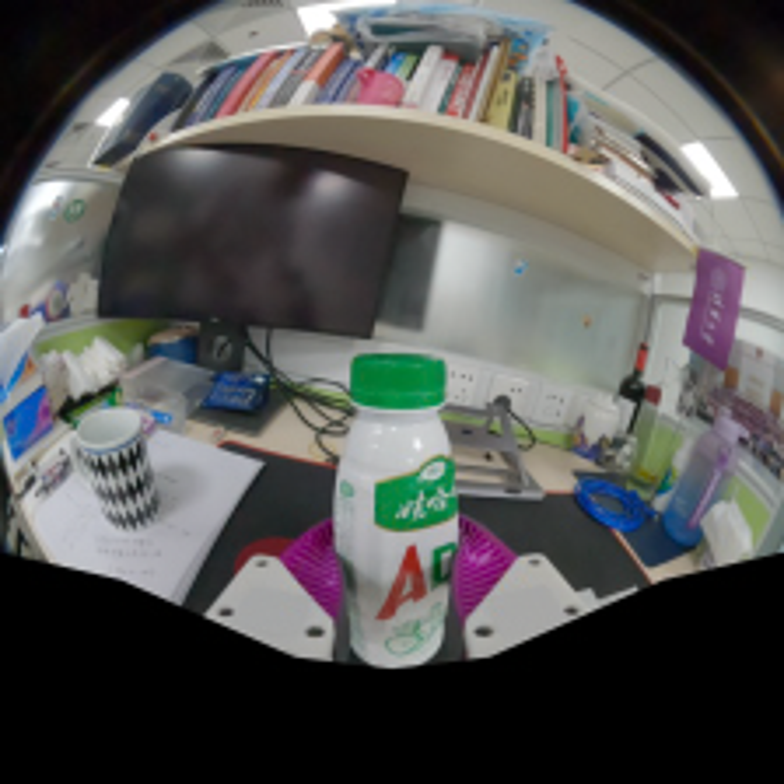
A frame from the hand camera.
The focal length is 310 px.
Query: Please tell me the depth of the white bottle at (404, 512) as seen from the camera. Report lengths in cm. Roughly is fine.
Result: The camera is 10 centimetres from the white bottle at (404, 512).
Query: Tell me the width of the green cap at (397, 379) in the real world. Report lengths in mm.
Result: It's about 17 millimetres across.
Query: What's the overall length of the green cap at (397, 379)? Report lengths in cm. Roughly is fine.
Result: Probably 3 centimetres.
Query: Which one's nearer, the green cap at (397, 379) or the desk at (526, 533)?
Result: The green cap is the nearer one.
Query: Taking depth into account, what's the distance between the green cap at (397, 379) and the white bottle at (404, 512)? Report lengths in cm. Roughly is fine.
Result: About 4 centimetres.
